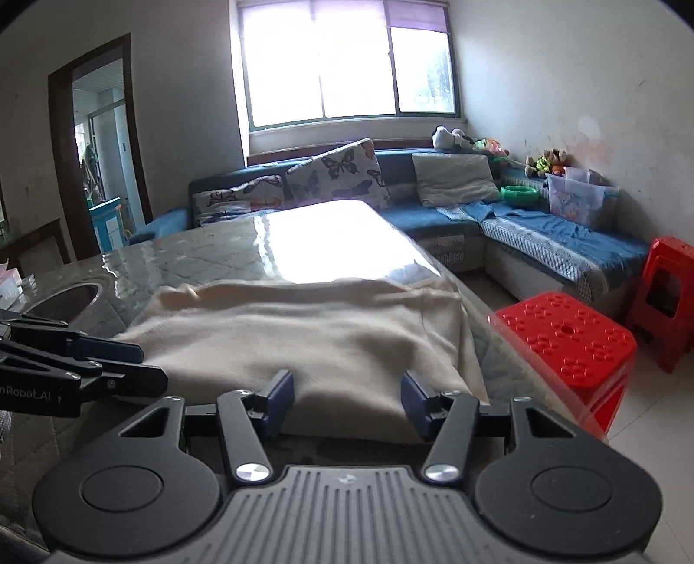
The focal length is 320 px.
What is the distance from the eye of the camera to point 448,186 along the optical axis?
2063 mm

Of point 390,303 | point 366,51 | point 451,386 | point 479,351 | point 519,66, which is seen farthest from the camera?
point 366,51

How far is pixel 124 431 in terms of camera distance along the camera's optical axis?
6.2 cm

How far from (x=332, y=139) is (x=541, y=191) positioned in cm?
179.8

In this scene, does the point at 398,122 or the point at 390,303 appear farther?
the point at 398,122

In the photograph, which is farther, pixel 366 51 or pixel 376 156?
pixel 366 51

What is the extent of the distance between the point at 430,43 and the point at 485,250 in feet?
7.814

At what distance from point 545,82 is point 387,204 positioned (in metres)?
1.522

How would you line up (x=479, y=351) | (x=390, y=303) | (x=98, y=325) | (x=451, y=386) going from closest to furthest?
(x=451, y=386) → (x=479, y=351) → (x=390, y=303) → (x=98, y=325)

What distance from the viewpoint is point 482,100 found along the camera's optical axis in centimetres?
233.5

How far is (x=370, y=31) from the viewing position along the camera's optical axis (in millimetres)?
2253

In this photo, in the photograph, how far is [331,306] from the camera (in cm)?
25.6

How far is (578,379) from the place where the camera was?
0.412m

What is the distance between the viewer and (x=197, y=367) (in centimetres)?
18.4

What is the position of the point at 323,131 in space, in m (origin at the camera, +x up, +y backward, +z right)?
(1.501, -2.567, -0.213)

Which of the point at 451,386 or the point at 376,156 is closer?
the point at 451,386

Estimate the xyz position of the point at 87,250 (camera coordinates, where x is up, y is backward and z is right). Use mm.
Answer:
(428, -2064, -2216)

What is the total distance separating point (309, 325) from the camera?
0.759 ft

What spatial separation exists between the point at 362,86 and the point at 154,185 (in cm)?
203.0

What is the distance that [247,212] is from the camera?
1.876 meters

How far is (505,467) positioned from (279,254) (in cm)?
41.3

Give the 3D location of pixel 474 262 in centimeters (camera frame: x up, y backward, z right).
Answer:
(22.0, -174.2, 72.7)

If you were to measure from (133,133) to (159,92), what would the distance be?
1.153ft
